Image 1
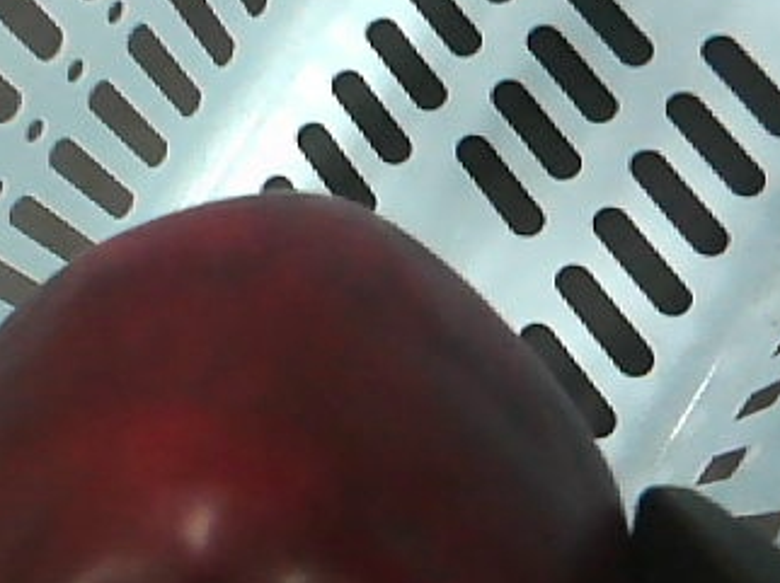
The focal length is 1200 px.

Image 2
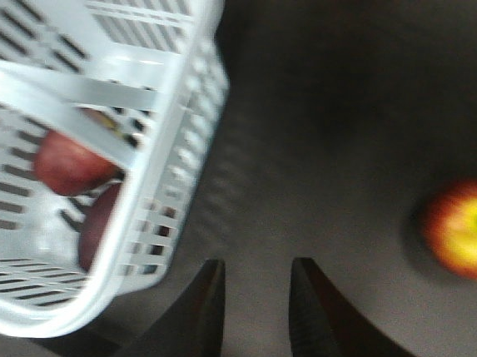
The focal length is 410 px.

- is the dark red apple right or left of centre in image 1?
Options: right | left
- left
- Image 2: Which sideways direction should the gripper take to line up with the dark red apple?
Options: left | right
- left
